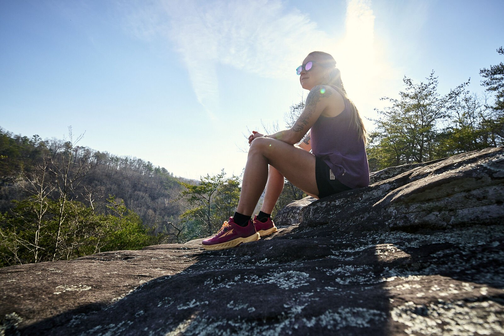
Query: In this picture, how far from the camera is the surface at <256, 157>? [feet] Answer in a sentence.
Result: The surface at <256, 157> is at a depth of 4.5 feet.
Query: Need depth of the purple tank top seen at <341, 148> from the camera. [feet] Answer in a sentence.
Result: The purple tank top seen at <341, 148> has a depth from the camera of 4.7 feet.
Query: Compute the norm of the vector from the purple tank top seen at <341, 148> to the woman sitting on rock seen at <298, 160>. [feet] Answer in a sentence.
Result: As the crow flies, the purple tank top seen at <341, 148> to the woman sitting on rock seen at <298, 160> is 0.8 feet.
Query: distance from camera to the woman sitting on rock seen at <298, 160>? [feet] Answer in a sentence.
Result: The distance from the camera to the woman sitting on rock seen at <298, 160> is 4.6 feet.
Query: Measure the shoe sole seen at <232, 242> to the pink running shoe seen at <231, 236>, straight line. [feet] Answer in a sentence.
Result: The shoe sole seen at <232, 242> and the pink running shoe seen at <231, 236> are 0.1 feet apart.
